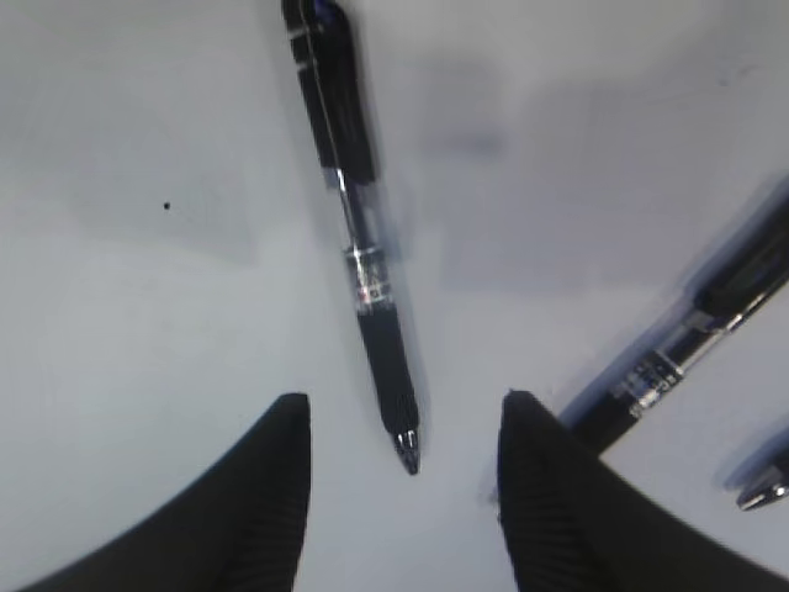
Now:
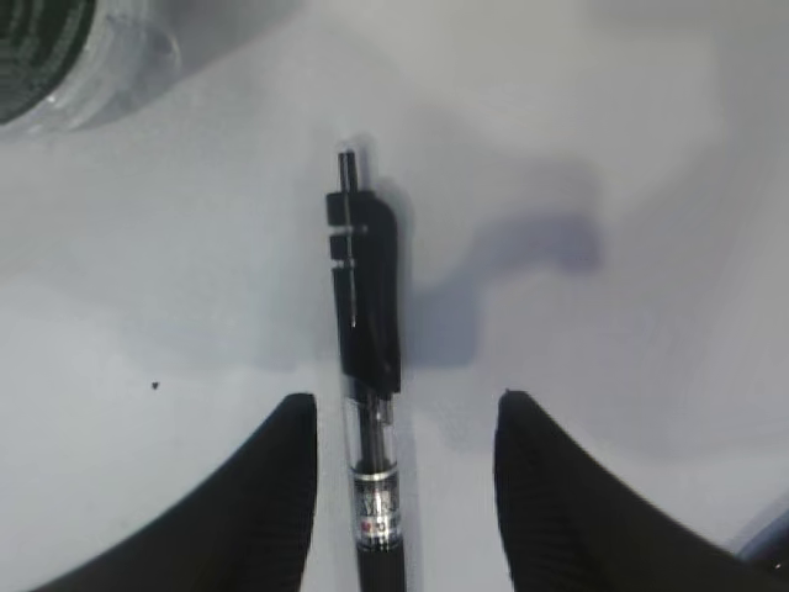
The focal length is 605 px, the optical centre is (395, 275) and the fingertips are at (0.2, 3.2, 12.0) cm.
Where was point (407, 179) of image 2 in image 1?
out of view
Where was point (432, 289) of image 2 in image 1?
[395, 96]
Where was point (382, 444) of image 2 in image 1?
[365, 225]
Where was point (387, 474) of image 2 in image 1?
[373, 249]
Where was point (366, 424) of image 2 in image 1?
[349, 208]
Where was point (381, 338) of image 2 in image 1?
[351, 132]
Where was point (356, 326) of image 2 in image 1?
[328, 119]
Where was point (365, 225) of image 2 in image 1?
[320, 24]
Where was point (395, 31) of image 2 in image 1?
out of view
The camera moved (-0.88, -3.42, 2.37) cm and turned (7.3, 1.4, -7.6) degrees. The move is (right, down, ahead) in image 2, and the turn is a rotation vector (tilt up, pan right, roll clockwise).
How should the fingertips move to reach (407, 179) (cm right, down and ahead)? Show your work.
In image 1: out of view, so can't triangulate
Depth by eye ≈ 14.5 cm
Right of the camera = (x − centre x) × depth ÷ focal length = (407 − 395) × 14.5 ÷ 605 = 0.3 cm
Down from the camera = (y − centre y) × depth ÷ focal length = (179 − 275) × 14.5 ÷ 605 = -2.3 cm
From the fingertips = (right, down, depth) − fingertips = (0.3, -2.3, 14.5) − (0.2, 3.2, 12.0) = (0.1, -5.5, 2.5) cm
Is that point where the fingertips would close? no
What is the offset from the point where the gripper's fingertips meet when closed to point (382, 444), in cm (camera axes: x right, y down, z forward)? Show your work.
In image 1: (365, 225)
Lens distortion: small
With the camera's turn undone = (365, 225) rotated by (-7.3, -1.4, 7.6) degrees = (352, 297)
Parallax in y = 297 − 444 = -147 px
Pixels from centre = 297 − 275 = 22 px
Depth = (focal length × move down − pixels from centre × move ahead) ÷ parallax = (605 × (-3.42) − 22 × 2.37) ÷ (-147) = (-2069.1 − 52.14) ÷ (-147) = -2121.24 ÷ (-147) = 14.4 cm
Right of the camera = (x − centre x) × depth ÷ focal length = (382 − 395) × 14.4 ÷ 605 = -0.3 cm
Down from the camera = (y − centre y) × depth ÷ focal length = (444 − 275) × 14.4 ÷ 605 = 4.0 cm
From the fingertips = (right, down, depth) − fingertips = (-0.3, 4.0, 14.4) − (0.2, 3.2, 12.0) = (-0.5, 0.8, 2.4) cm
Is that point where the fingertips would close? no
